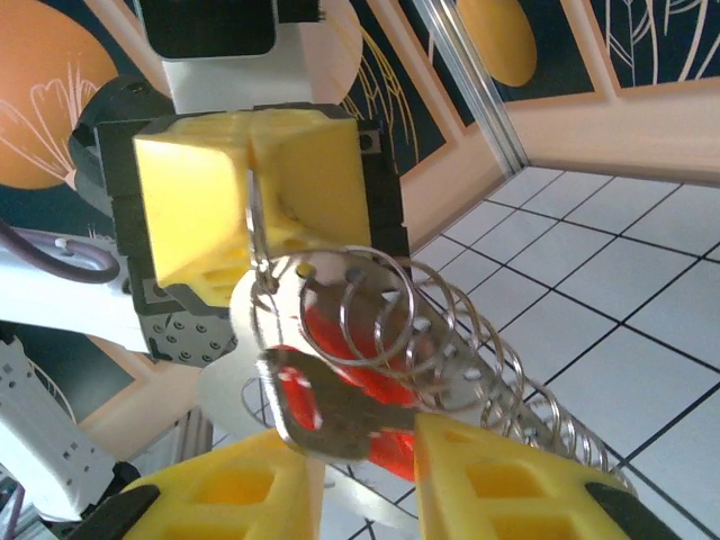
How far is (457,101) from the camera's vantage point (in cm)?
79.0

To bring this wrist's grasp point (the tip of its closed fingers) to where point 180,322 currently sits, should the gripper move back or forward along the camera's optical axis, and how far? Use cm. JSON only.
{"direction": "forward", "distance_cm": 15.3}

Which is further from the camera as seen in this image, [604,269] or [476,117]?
[476,117]

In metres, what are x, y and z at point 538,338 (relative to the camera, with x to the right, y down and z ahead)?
(0.187, 0.066, 0.464)

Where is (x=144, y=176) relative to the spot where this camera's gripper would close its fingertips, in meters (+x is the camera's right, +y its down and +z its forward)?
(-0.048, -0.056, 0.002)

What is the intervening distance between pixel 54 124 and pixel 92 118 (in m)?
0.565

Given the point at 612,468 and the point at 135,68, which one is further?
the point at 135,68

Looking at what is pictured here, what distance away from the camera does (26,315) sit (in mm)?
280

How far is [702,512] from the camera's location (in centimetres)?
27.2

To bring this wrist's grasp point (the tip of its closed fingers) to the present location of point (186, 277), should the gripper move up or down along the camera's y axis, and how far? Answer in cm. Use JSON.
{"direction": "up", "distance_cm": 3.4}

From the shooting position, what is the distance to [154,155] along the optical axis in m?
0.091

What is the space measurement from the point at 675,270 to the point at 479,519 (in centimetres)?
47.1

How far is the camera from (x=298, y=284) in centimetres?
8.5

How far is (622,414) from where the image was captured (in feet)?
1.141

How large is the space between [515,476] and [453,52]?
79.5cm

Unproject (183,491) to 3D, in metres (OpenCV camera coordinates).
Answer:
(-0.025, 0.031, 0.064)

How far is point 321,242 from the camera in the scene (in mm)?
89

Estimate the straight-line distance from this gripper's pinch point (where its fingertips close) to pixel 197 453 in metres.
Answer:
0.689

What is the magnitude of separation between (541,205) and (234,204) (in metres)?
0.657

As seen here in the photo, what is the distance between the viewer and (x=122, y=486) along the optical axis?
49.2 cm

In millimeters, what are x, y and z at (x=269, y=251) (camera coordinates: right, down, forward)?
(-17, -4, 86)

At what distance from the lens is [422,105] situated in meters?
0.777

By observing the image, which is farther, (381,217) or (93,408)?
(93,408)

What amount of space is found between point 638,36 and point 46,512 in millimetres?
774

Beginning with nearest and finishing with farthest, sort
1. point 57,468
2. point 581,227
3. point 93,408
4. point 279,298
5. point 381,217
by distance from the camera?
point 279,298, point 381,217, point 57,468, point 581,227, point 93,408

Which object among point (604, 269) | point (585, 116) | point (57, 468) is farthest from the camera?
point (585, 116)
